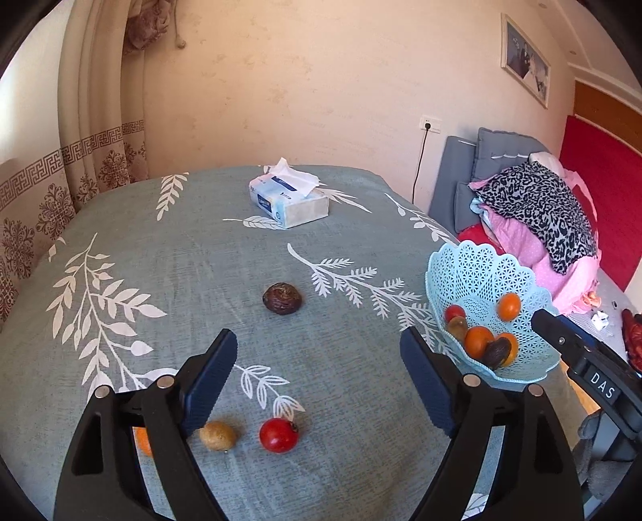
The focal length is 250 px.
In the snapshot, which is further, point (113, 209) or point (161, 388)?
point (113, 209)

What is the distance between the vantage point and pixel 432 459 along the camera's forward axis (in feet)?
0.464

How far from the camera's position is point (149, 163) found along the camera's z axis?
0.872 m

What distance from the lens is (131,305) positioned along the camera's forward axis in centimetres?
23.3

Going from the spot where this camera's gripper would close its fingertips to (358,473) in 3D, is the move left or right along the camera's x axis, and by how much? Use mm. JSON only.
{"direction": "right", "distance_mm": 31}

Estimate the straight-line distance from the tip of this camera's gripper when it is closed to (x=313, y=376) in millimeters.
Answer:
103

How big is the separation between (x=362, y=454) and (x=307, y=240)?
0.292 metres

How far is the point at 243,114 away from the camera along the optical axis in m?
0.914

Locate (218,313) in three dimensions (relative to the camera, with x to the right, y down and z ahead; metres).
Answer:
(-0.108, 0.053, 0.251)

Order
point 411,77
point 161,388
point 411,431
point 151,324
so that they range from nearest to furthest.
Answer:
point 161,388
point 411,431
point 151,324
point 411,77

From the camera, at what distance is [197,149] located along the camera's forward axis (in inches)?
36.76

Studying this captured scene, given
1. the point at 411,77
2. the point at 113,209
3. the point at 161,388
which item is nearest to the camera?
the point at 161,388

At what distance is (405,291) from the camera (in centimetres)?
31.0

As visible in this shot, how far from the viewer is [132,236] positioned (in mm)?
330

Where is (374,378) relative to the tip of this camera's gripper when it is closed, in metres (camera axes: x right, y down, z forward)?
(0.053, 0.072, 0.081)

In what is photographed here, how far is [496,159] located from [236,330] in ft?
5.676

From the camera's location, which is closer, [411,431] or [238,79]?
[411,431]

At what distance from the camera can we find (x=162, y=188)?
439mm

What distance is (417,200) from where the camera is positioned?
153.8 centimetres

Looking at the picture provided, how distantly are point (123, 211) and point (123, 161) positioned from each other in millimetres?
362

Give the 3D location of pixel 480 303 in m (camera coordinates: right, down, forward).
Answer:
(0.227, 0.055, 0.289)

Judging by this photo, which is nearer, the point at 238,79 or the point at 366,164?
the point at 238,79

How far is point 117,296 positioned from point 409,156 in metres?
1.516

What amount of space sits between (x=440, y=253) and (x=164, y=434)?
0.322 m

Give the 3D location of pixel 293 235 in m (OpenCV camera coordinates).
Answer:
(-0.038, -0.044, 0.372)

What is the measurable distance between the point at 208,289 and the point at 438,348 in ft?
0.901

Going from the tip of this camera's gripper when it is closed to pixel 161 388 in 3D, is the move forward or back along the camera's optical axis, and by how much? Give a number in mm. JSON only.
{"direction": "back", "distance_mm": 69}
